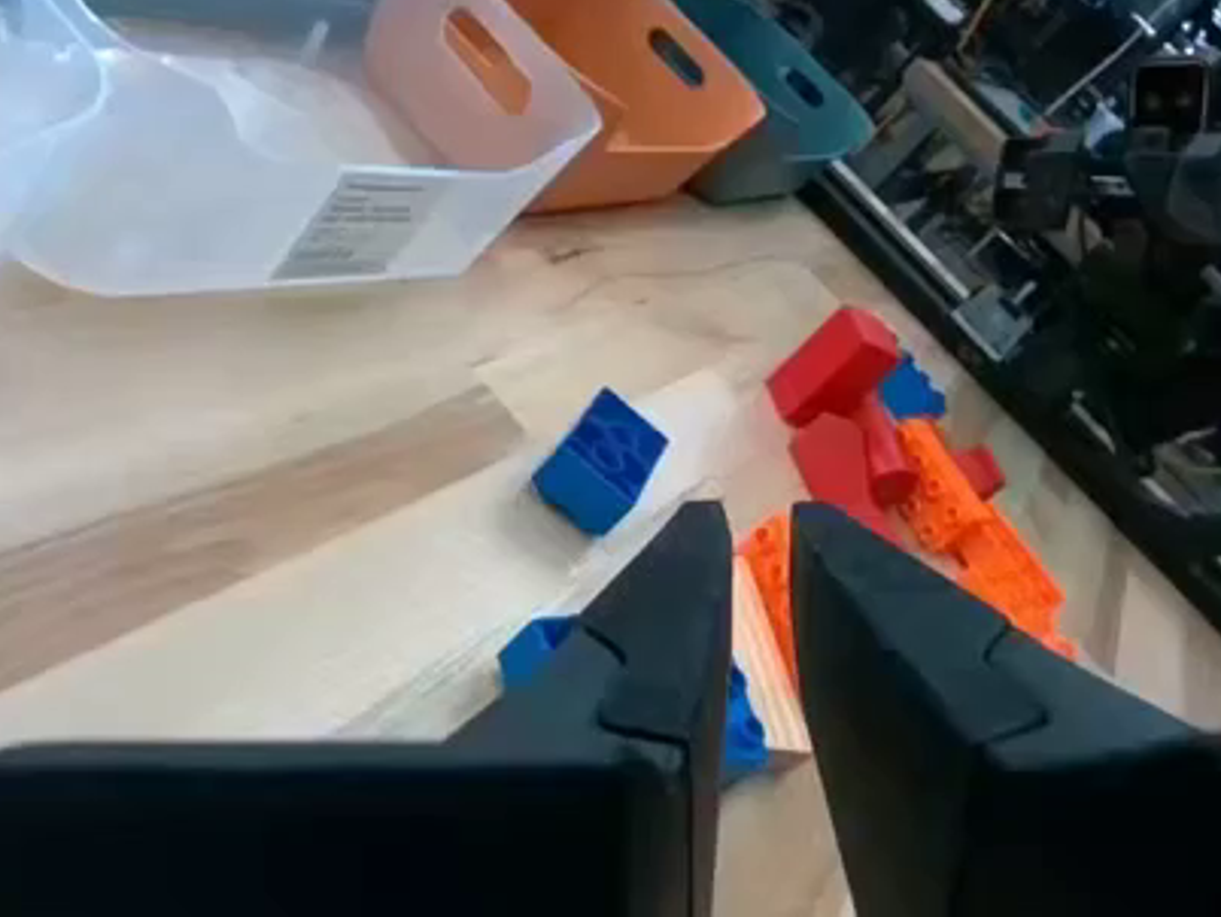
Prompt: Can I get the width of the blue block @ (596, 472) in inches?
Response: 1.2 in

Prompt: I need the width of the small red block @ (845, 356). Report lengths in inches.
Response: 1.5 in

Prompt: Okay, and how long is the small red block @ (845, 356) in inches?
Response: 2.6 in

